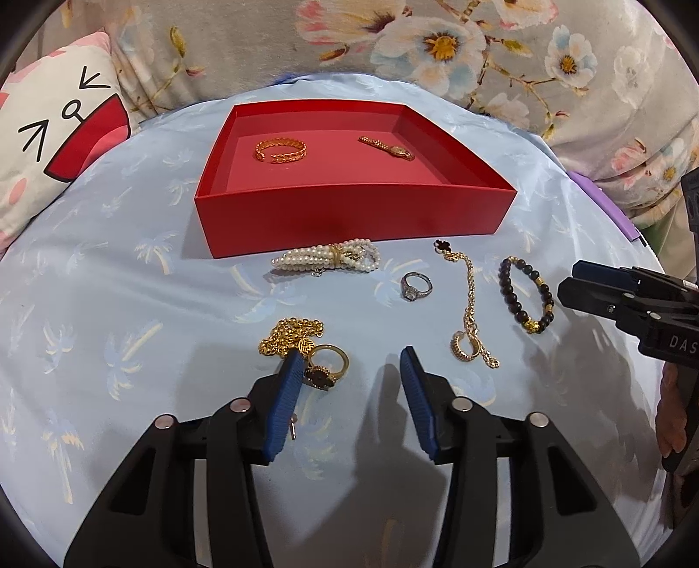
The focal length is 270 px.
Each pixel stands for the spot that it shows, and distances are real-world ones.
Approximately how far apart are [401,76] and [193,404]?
56.6 centimetres

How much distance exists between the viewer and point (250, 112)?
28.2 cm

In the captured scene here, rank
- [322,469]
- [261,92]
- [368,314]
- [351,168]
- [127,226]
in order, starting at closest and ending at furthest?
[322,469] → [368,314] → [127,226] → [351,168] → [261,92]

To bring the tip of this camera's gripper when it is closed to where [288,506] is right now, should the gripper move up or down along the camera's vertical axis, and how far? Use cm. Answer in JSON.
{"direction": "down", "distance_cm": 5.9}

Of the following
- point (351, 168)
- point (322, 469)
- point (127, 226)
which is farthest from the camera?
point (351, 168)

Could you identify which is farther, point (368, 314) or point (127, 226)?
point (127, 226)

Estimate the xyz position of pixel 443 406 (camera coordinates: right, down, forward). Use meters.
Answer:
(0.029, 0.038, 0.074)

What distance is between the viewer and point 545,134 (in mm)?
449

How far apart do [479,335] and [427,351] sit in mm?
40

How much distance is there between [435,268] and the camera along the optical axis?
18.5 cm

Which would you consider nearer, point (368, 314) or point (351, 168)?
point (368, 314)

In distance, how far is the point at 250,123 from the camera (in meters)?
0.294

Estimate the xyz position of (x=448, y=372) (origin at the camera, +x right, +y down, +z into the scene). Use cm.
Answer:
(5.3, 4.8, 13.3)

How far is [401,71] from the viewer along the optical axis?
384mm

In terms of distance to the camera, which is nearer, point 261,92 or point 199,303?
point 199,303

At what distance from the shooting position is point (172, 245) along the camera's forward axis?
0.169 meters

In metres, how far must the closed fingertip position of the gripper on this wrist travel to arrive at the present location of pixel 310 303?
0.040

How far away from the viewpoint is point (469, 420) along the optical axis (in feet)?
0.213

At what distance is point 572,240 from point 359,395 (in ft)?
1.051

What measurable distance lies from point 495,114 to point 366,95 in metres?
0.309

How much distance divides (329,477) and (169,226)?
0.691 ft

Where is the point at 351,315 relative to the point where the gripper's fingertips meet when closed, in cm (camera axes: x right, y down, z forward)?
(0.1, -1.7, 2.1)

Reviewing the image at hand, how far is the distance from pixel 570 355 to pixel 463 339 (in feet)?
0.330

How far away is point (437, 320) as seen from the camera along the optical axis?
0.156 metres

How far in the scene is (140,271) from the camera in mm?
149

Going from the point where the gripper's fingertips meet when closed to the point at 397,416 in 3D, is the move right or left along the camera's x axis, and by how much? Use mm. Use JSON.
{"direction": "right", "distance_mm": 23}

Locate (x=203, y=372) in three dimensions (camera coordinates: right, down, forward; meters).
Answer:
(-0.074, 0.044, 0.116)
